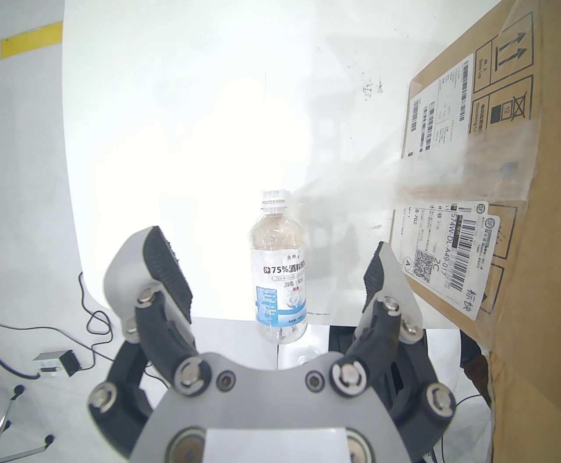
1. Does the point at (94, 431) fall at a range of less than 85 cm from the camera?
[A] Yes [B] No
[B]
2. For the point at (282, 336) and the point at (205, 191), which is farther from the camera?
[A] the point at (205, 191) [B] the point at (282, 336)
[A]
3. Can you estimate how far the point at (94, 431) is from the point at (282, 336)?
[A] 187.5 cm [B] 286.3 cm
[A]
